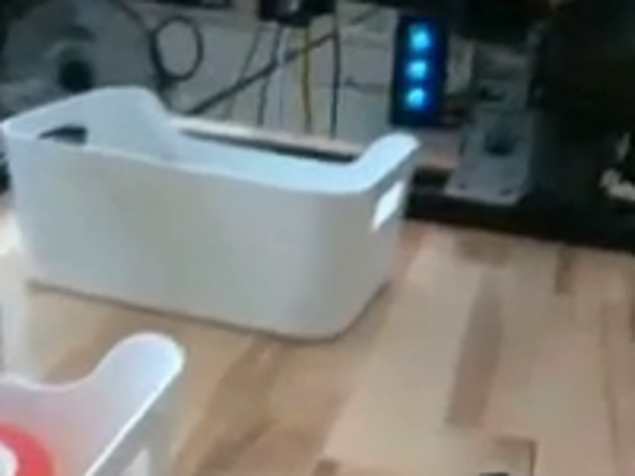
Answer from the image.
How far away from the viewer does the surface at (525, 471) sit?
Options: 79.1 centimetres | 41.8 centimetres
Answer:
41.8 centimetres
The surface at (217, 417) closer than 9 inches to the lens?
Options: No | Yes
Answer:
No
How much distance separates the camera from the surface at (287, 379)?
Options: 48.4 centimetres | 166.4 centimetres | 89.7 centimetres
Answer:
48.4 centimetres
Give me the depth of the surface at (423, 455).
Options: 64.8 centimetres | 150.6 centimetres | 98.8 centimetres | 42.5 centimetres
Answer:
42.5 centimetres
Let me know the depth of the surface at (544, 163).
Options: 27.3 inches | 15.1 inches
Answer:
27.3 inches
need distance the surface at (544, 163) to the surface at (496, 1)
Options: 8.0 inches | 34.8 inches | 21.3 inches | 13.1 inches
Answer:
8.0 inches
